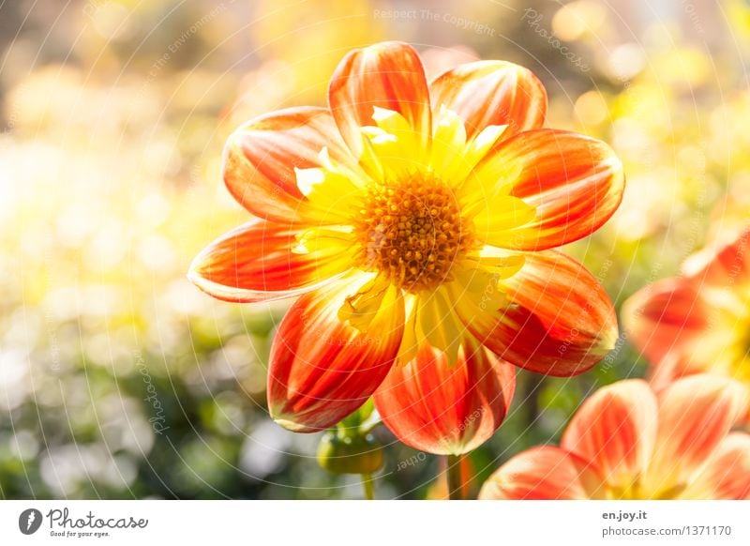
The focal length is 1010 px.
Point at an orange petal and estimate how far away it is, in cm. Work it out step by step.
Pixel: (547, 318)
Opposite edges: (458, 314), (616, 320)
Apparent size = √((616 − 458)² + (320 − 314)²) = 158 px
Physical size ≈ 3.5 cm
Distance from the camera = focal length × physical size ÷ apparent size = 1010 × 3.5 ÷ 158 = 22.4 cm
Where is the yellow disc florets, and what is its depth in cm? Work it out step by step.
Pixel: (412, 232)
Opposite edges: (396, 183), (430, 289)
Apparent size = √((430 − 396)² + (289 − 183)²) = 111 px
Physical size ≈ 2.4 cm
Distance from the camera = focal length × physical size ÷ apparent size = 1010 × 2.4 ÷ 111 = 21.8 cm
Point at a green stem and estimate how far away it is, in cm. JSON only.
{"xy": [455, 477], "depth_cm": 22.7}
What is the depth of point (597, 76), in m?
0.23
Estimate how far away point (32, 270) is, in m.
0.23
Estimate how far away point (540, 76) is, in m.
0.23
